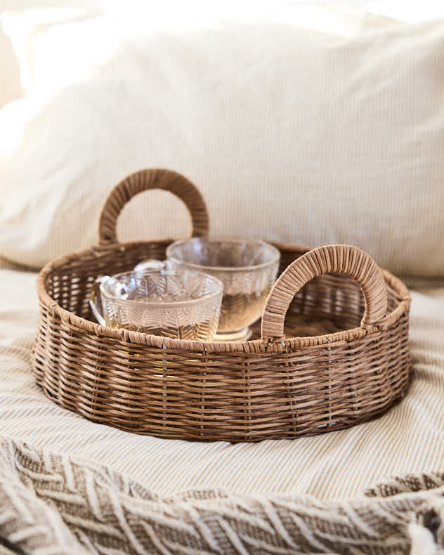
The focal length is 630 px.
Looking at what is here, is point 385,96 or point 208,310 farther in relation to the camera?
point 385,96

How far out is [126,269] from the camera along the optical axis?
1021 millimetres

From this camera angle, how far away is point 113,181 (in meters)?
1.08

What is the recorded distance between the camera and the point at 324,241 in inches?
41.9

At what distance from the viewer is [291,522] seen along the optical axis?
501 mm

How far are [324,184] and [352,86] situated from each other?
0.17 m

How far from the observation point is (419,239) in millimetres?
1050

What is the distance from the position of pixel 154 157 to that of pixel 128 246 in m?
0.17

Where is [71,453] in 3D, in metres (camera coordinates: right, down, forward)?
(-0.14, 0.17, 0.61)

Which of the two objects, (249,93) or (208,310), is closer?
(208,310)

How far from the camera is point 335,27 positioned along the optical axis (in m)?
1.15

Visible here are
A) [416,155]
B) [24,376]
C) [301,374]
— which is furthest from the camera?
[416,155]

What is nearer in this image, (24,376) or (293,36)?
(24,376)

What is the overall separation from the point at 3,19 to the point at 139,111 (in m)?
0.46

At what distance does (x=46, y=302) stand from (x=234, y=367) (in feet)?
0.81

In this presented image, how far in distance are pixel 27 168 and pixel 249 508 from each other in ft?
2.68

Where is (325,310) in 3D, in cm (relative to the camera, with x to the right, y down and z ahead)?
(16, 5, 100)

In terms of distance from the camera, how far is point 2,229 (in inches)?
44.5

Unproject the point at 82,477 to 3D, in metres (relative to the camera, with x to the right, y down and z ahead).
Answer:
(-0.12, 0.17, 0.54)

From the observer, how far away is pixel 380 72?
3.48ft

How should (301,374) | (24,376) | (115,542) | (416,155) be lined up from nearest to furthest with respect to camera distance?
(115,542)
(301,374)
(24,376)
(416,155)

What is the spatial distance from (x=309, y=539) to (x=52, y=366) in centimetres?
37

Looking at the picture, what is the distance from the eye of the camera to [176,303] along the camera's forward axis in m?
0.71
